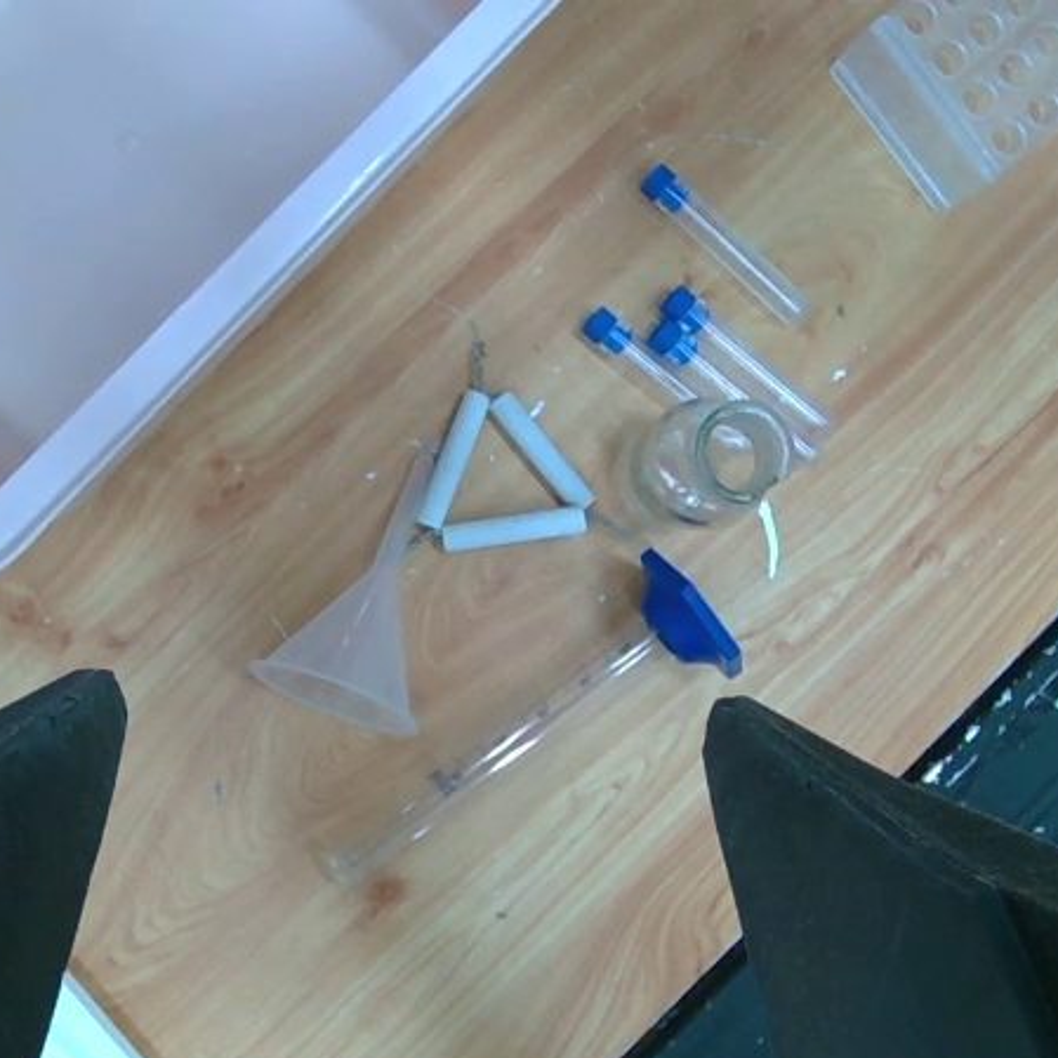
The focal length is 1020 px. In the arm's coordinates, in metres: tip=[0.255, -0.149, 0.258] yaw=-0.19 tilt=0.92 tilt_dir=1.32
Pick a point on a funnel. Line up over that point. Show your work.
Funnel: pixel (335, 670)
Where the gripper would land: (373, 653)
Gap right in the picture ≈ -0.013 m
Gap up in the picture ≈ -0.006 m
Picture right, in the arm's axes = (cos(yaw), sin(yaw)) = (cos(-0.19), sin(-0.19)) = (0.982, -0.189)
Picture up, in the arm's axes = (-sin(yaw), cos(yaw)) = (0.189, 0.982)
Move = gap right × picture right + gap up × picture up = -0.013 × (0.982, -0.189) + (-0.006) × (0.189, 0.982) = (-0.014, -0.003) m
New position = tip + move = (0.255, -0.149) + (-0.014, -0.003) = (0.241, -0.152) m
Length of the move = √((-0.014)² + (-0.003)²) = 0.014 m
Lined up before the move (within 0.02 m)? 0.014 < 0.02, so yes
